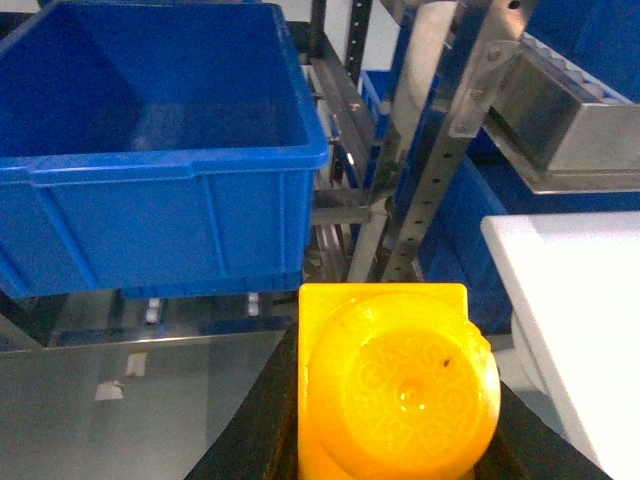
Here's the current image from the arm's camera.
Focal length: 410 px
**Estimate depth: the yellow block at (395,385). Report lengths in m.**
0.063 m

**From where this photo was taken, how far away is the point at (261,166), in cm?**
32.9 cm

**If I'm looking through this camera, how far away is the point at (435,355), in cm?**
6.4 cm

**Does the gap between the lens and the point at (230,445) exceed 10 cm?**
no

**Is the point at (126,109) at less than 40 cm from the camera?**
no

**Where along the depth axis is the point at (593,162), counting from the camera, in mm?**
418 mm

